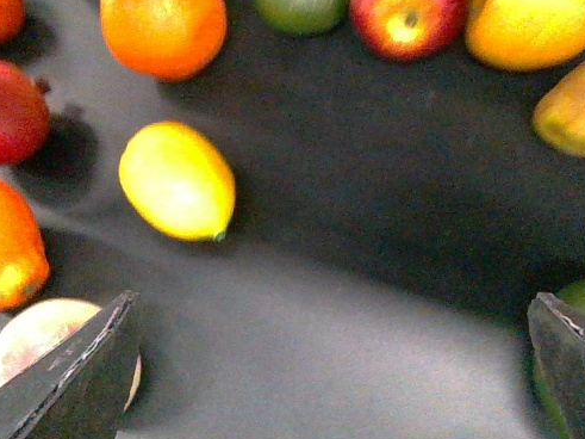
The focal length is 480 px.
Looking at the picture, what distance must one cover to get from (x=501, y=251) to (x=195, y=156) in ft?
0.65

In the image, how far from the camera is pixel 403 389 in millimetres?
273

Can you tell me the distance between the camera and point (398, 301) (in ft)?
0.96

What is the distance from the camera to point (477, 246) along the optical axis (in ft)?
0.97

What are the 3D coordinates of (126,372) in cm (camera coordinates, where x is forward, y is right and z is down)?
(9.3, -3.2, 3.0)

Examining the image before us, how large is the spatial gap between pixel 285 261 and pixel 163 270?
0.09m

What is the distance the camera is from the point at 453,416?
26.4 cm

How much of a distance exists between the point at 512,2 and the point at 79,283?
339 mm

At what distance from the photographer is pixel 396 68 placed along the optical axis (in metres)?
0.36

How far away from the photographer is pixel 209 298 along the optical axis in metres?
0.31

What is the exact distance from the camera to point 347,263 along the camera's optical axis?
30.7cm

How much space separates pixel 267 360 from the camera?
29.3 cm

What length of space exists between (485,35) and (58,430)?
32.3cm

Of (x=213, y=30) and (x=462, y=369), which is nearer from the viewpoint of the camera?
(x=462, y=369)

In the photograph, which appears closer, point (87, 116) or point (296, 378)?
point (296, 378)

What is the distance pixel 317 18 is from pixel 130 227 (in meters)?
0.21

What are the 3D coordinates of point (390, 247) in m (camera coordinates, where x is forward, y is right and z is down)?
(0.305, 0.063, 0.018)

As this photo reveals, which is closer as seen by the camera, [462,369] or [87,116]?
[462,369]

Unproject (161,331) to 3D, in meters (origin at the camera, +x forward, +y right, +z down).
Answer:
(0.311, -0.085, 0.072)

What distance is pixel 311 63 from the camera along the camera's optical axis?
1.226 feet

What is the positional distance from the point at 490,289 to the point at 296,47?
0.24 m
